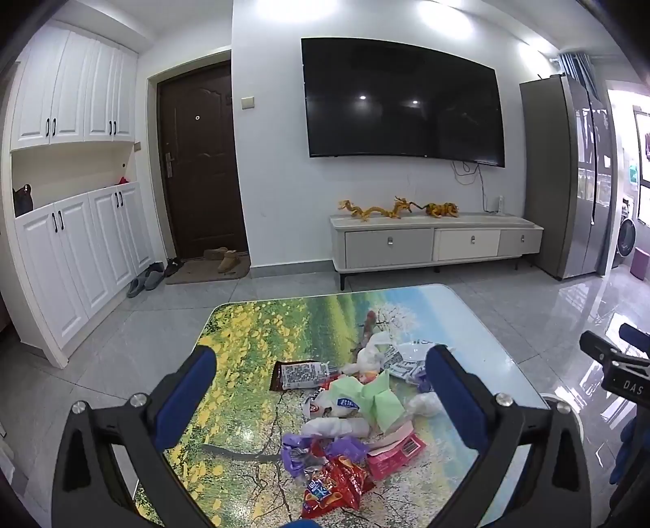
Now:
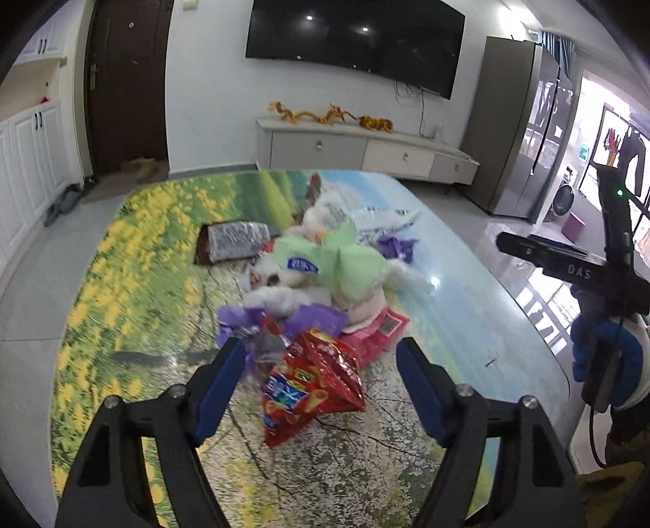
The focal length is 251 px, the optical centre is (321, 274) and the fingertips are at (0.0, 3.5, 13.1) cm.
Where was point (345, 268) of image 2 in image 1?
[377, 410]
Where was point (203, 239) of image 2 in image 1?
[277, 373]
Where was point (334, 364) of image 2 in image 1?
[348, 480]
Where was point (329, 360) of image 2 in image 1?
[346, 477]
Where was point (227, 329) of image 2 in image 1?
[288, 447]
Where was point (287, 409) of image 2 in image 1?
[317, 500]
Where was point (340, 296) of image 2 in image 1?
[376, 426]
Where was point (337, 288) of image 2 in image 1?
[374, 420]
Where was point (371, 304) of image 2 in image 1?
[397, 432]
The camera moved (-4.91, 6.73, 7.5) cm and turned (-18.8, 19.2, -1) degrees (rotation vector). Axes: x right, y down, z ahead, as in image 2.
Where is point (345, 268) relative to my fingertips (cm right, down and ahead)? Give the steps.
Match in image 1: (377, 410)
Lens distortion: too large to triangulate
Estimated depth ~ 20.8 cm
Right of the camera = (x - centre x) * depth / focal length = (345 - 321) * 20.8 / 251 = 2.0 cm
Down from the camera = (y - centre y) * depth / focal length = (268 - 274) * 20.8 / 251 = -0.5 cm
From the fingertips = (right, down, depth) - fingertips = (2.0, -0.5, 20.8) - (0.0, 3.5, 13.1) = (2.0, -4.0, 7.7) cm
Would closing now pinch that exact spot? no
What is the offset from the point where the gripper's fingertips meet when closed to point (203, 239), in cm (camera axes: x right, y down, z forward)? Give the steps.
Match in image 1: (277, 373)
Lens distortion: too large to triangulate
Estimated depth ~ 24.7 cm
Right of the camera ~ -12.7 cm
Down from the camera ~ -3.8 cm
From the fingertips = (right, down, depth) - fingertips = (-12.7, -3.8, 24.7) - (0.0, 3.5, 13.1) = (-12.7, -7.3, 11.6) cm
Would closing now pinch that exact spot? no
